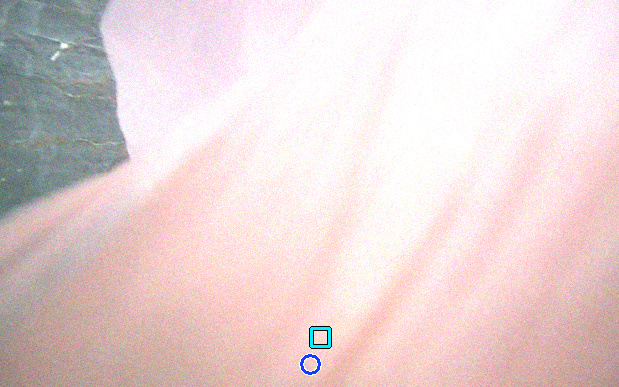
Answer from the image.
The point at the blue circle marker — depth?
Roughly 6.5 centimeters from the viewpoint.
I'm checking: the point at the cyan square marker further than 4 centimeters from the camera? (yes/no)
Yes
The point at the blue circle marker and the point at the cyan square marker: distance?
I get 1.1 centimeters.
